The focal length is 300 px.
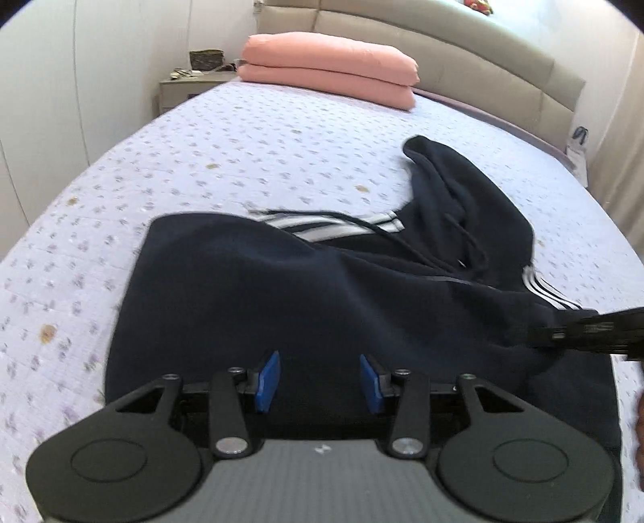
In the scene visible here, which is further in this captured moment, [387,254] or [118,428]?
[387,254]

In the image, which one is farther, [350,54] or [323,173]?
[350,54]

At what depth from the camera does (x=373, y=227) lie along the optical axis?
0.303 m

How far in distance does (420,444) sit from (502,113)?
5.941 ft

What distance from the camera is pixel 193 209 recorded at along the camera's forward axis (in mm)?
315

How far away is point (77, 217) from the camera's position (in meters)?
0.276

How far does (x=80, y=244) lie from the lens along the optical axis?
24.9 centimetres

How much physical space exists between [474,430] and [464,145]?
88.6cm

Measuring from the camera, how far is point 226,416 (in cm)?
7.0

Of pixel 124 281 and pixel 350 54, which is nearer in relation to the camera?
pixel 124 281

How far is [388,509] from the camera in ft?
0.150

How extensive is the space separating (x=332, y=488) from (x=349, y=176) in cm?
43.6

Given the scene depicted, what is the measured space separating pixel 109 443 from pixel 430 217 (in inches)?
14.11

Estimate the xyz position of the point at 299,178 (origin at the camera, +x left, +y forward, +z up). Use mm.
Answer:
(36, 399, 147)

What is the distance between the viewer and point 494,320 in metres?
0.215

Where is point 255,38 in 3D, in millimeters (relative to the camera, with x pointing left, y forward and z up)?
(238, 748, 838)

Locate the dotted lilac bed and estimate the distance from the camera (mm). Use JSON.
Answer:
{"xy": [242, 145], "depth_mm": 451}

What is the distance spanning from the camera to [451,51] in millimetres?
1088
